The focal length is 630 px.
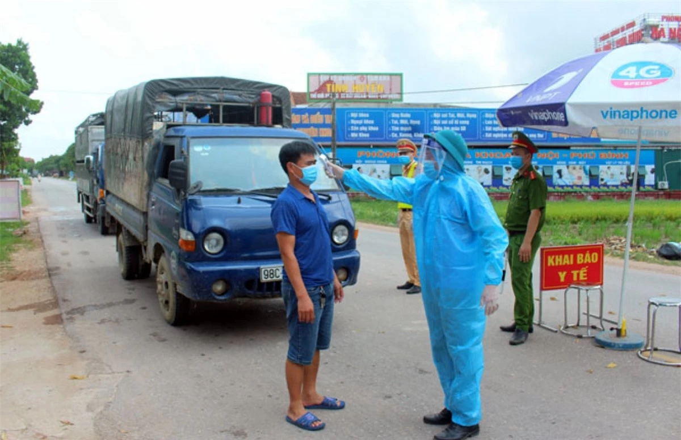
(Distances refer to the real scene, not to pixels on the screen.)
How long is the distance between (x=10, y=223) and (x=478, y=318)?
1895 centimetres

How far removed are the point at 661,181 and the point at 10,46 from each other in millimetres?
37069

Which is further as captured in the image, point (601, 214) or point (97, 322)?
point (601, 214)

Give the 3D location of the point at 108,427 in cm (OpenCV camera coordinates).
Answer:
(-156, 139, 421)

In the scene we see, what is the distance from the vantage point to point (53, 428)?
167 inches

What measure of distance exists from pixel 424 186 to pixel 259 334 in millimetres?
3020

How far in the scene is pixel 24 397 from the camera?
15.8ft

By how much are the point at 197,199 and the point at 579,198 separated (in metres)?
34.9

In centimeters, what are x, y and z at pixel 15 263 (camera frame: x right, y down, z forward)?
(-601, 80, 1160)

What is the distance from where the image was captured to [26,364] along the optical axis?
5.63 meters

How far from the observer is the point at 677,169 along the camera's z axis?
129 ft

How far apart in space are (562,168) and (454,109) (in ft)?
25.0

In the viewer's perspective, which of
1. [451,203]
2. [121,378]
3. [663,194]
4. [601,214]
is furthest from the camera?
[663,194]

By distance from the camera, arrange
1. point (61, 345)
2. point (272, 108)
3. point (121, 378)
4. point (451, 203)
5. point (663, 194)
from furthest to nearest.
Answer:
point (663, 194) → point (272, 108) → point (61, 345) → point (121, 378) → point (451, 203)

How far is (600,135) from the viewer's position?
626 centimetres

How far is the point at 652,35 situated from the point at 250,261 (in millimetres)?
66394

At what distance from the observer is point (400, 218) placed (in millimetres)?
8711

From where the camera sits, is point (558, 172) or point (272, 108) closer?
point (272, 108)

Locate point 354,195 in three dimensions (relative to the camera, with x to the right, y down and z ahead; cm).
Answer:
(80, -139, 3625)

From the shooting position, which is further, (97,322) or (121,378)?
(97,322)

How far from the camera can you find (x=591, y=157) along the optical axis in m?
38.9

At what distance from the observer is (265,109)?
27.5 ft

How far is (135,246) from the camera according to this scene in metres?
9.52
